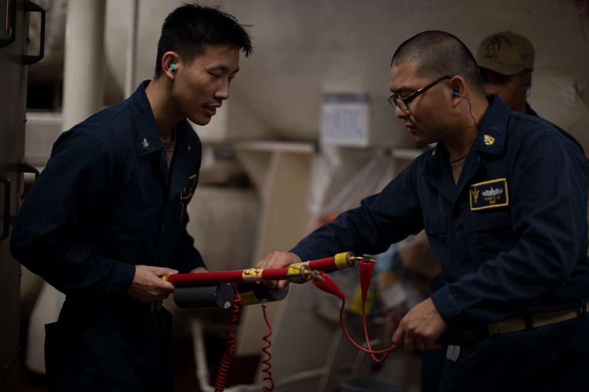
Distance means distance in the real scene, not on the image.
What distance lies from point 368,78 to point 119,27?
5.65 feet

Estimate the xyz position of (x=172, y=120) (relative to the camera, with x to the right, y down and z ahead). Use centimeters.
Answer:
(-34, -21, 182)

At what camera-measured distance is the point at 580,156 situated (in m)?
1.57

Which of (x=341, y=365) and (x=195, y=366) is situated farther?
(x=195, y=366)

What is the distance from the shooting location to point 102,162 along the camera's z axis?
1.58 meters

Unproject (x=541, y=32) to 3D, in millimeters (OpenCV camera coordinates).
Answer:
(991, -656, 2626)

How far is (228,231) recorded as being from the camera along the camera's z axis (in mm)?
4889

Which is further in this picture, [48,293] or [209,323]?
[209,323]

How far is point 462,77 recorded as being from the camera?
5.52ft

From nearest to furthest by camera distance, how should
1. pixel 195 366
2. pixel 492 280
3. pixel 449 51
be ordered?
pixel 492 280, pixel 449 51, pixel 195 366

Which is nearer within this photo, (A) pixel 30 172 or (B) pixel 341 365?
(A) pixel 30 172

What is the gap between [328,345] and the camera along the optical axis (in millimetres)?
4117

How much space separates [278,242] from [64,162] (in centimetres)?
297

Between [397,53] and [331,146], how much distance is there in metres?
2.26

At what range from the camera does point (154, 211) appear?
1.73 m

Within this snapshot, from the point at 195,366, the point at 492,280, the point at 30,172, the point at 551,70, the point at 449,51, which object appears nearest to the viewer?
the point at 492,280

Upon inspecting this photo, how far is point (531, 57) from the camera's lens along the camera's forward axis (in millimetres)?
2462

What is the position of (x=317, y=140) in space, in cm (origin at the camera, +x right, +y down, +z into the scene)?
(16, -38, 451)

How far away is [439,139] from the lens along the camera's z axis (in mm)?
1733

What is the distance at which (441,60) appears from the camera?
5.50 ft

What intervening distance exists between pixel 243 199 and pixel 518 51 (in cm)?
321

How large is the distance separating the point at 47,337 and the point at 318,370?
2.50m

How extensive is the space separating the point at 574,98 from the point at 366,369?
183 cm
